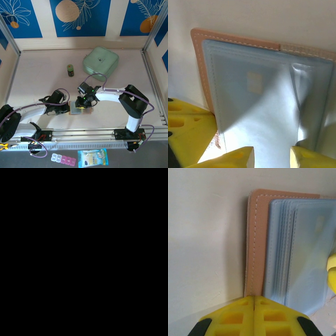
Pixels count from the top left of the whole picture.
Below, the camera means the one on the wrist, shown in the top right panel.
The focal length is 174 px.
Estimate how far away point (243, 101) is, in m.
0.099
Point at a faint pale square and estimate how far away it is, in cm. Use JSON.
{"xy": [254, 81], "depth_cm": 8.9}
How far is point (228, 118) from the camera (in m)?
0.114
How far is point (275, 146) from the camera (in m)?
0.101
